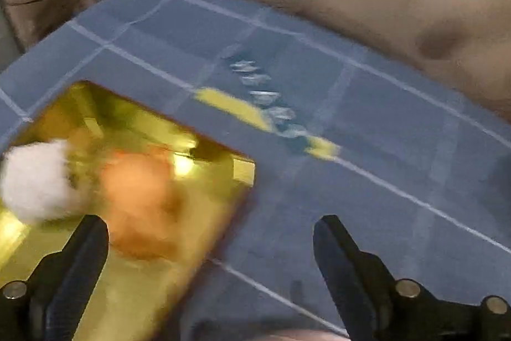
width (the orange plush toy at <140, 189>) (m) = 0.054
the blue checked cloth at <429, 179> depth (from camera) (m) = 0.259
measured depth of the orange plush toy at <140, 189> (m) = 0.226
